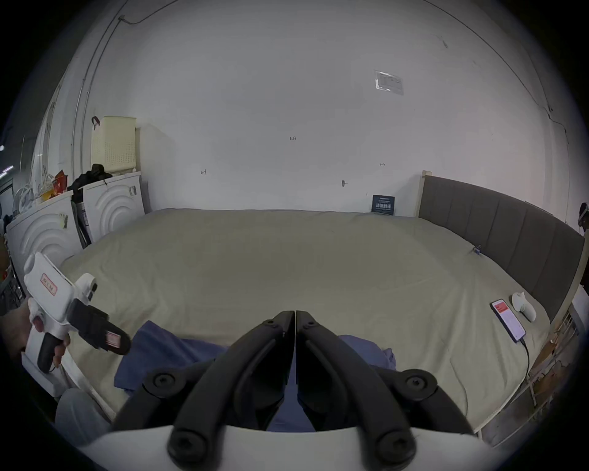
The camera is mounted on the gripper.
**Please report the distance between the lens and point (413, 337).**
It's about 245mm away.

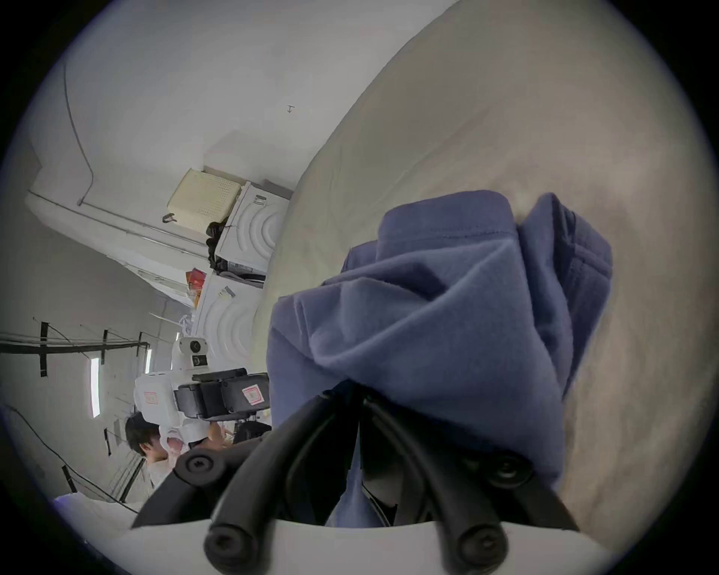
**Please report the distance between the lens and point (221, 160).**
It's about 1118mm away.

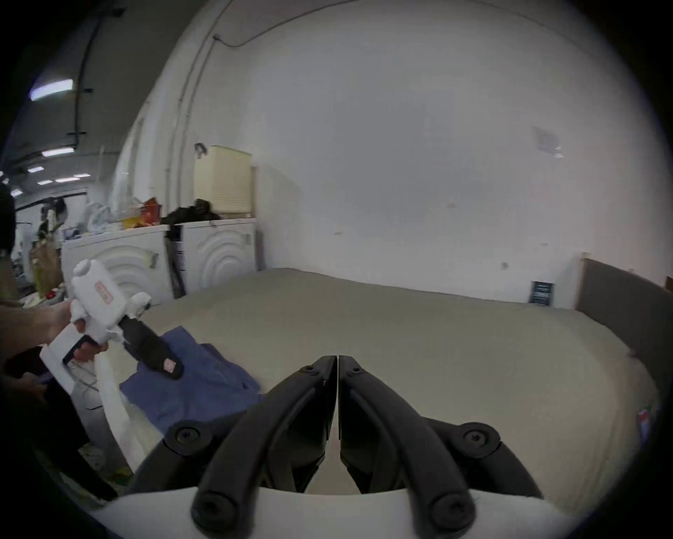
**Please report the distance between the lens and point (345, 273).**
It's about 1221mm away.

